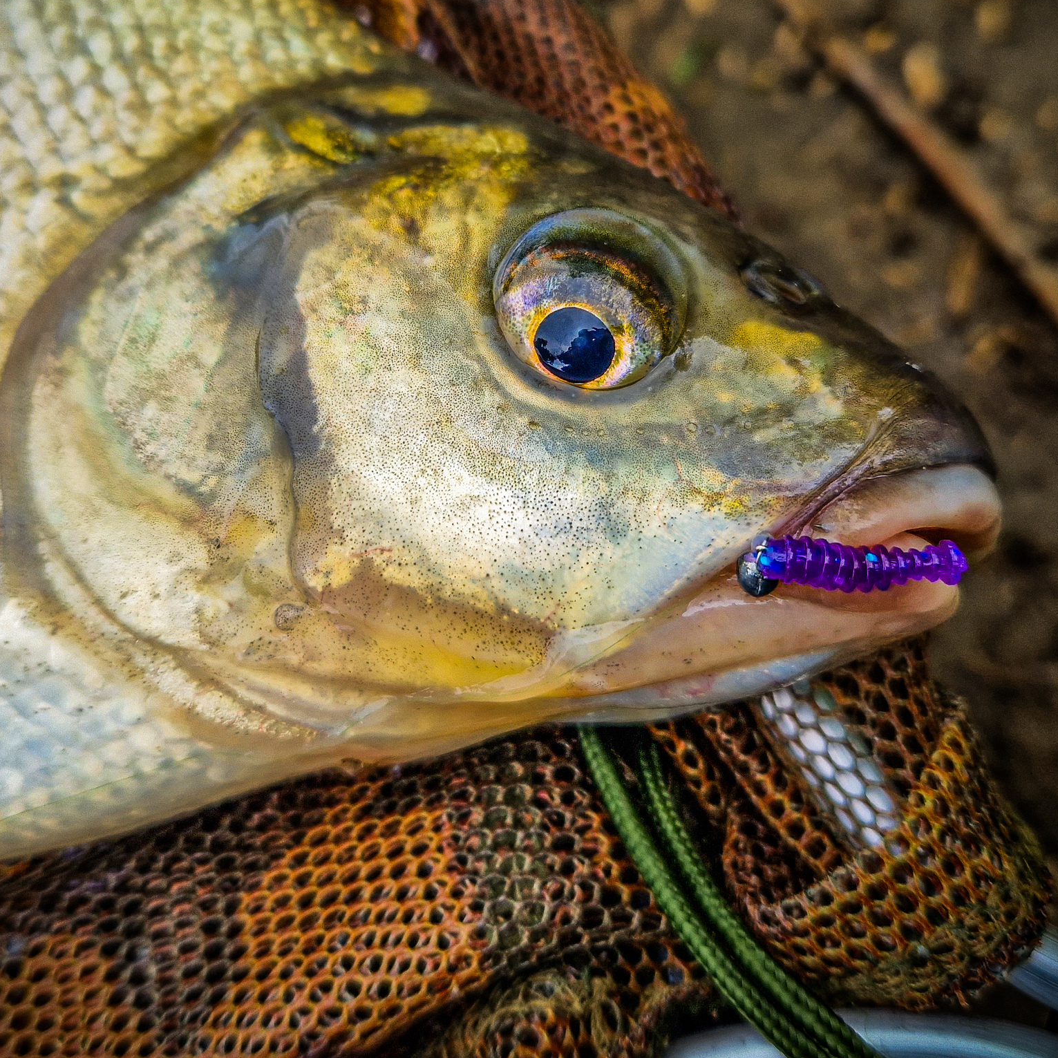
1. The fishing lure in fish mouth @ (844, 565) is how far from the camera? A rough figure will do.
5 in
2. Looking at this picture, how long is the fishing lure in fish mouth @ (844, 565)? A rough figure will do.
1 in
